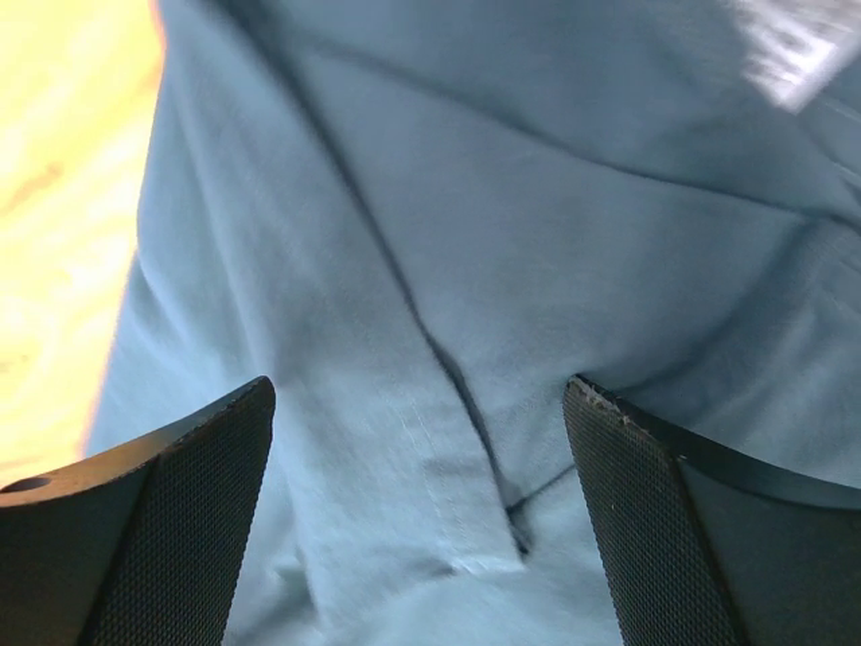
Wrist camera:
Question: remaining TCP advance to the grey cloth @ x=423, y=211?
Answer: Approx. 0.027 m

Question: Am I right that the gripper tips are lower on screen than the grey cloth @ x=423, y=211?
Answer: Yes

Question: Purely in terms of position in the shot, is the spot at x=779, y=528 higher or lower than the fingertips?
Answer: Lower

